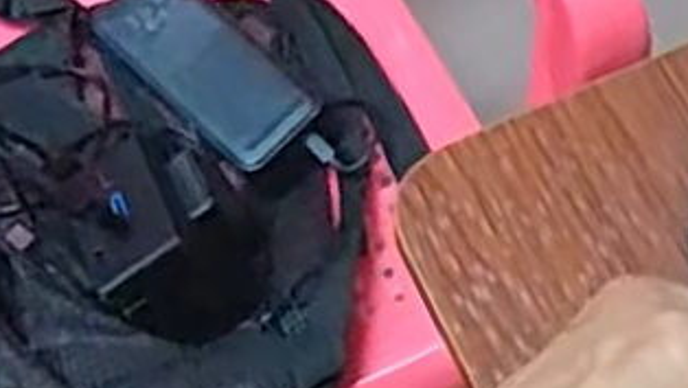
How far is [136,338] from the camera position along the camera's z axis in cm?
65.4

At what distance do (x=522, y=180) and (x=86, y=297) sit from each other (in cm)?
29.5

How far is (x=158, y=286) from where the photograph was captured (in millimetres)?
673

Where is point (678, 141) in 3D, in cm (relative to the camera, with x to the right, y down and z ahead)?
(11.0, -1.7, 42.7)

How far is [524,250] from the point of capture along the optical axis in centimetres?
42.7

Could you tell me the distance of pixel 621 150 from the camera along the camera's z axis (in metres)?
0.429

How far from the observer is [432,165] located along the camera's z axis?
1.421ft

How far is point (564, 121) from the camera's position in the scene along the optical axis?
0.432 m

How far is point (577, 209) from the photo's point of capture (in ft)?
1.405

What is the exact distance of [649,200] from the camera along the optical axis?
0.426 metres

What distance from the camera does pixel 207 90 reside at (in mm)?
680

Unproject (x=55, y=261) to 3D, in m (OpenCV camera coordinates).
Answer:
(-0.137, 0.032, 0.645)

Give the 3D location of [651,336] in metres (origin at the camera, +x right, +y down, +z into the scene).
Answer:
(0.068, 0.031, 0.288)
